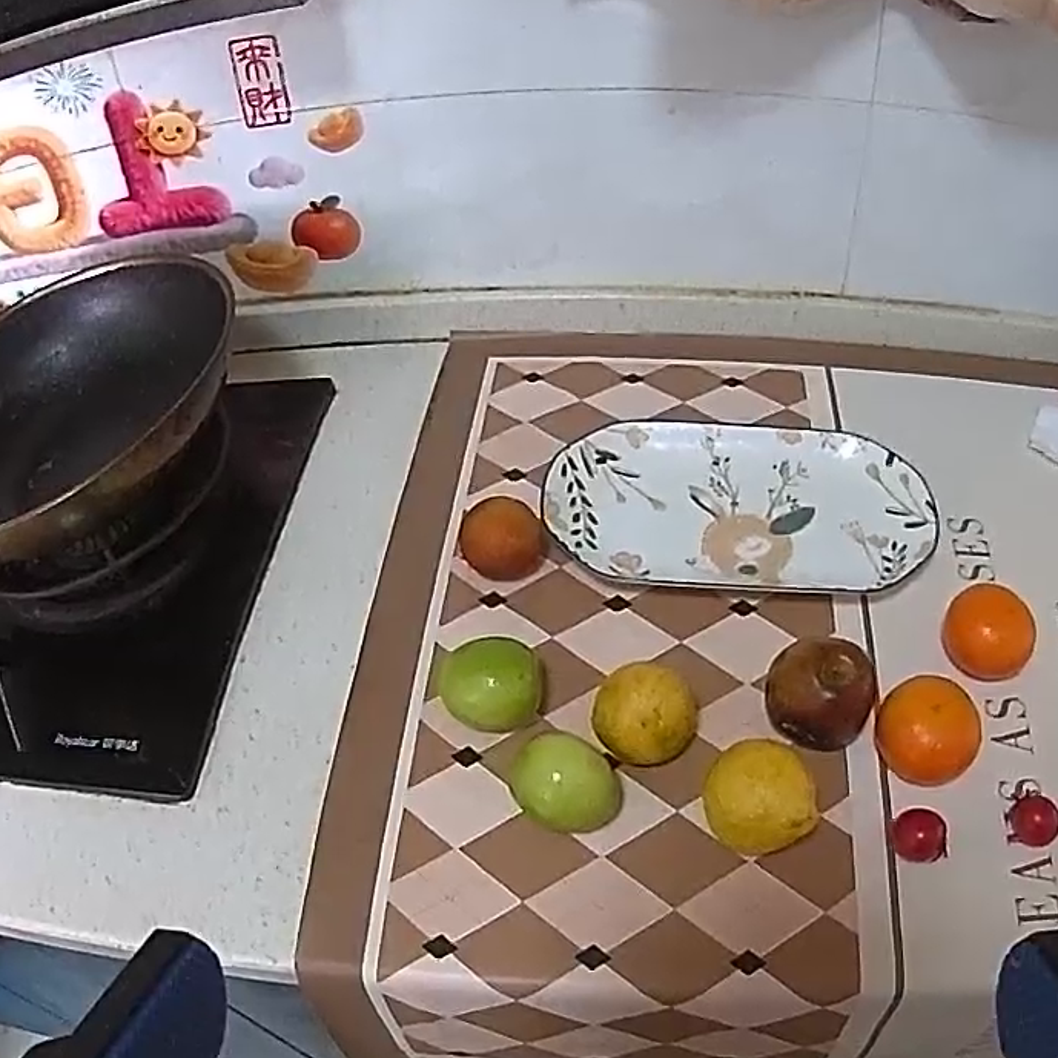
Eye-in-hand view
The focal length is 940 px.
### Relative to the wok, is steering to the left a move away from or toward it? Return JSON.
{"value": "toward"}

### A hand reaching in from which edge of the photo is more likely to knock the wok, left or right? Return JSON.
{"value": "left"}

